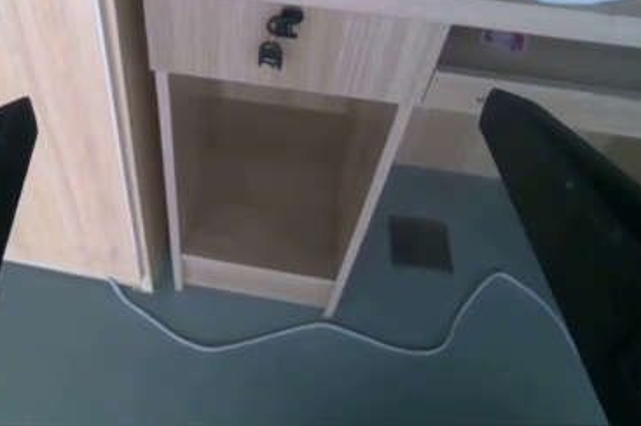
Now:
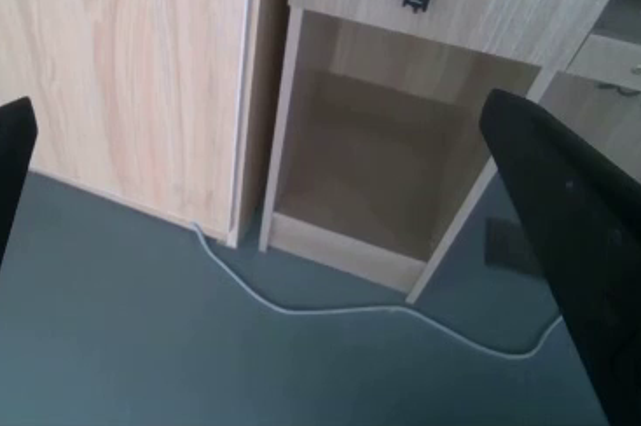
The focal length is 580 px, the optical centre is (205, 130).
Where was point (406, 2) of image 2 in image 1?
[261, 61]
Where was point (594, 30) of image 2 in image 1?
[438, 68]
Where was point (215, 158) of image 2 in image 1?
[111, 216]
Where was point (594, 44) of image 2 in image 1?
[440, 80]
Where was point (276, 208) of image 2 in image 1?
[184, 251]
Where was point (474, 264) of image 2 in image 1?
[382, 268]
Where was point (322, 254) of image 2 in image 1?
[237, 284]
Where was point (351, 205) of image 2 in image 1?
[258, 233]
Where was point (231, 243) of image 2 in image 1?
[146, 288]
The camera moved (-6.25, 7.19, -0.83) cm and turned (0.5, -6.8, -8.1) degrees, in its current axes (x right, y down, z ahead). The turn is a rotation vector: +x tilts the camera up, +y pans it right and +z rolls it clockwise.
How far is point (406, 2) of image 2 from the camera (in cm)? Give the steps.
In image 1: (261, 61)
Lens distortion: small
Corrected for the turn = (261, 61) rotated by (-0.5, 6.8, 8.1) degrees = (340, 78)
Disparity in y = 78 - 2 = 76 px
Pixels from centre = 78 - 130 = -52 px
Depth = (focal length * move down - pixels from centre * move ahead) / disparity = (580 * 7.19 - (-52) * (-0.83)) / 76 = (4170.2 - 43.16) / 76 = 4127.04 / 76 = 54.3 cm
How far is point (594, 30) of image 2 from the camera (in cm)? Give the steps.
In image 1: (438, 68)
Lens distortion: small
Corrected for the turn = (438, 68) rotated by (-0.5, 6.8, 8.1) degrees = (529, 110)
Disparity in y = 110 - 30 = 80 px
Pixels from centre = 110 - 130 = -20 px
Depth = (focal length * move down - pixels from centre * move ahead) / disparity = (580 * 7.19 - (-20) * (-0.83)) / 80 = (4170.2 - 16.6) / 80 = 4153.6 / 80 = 51.9 cm
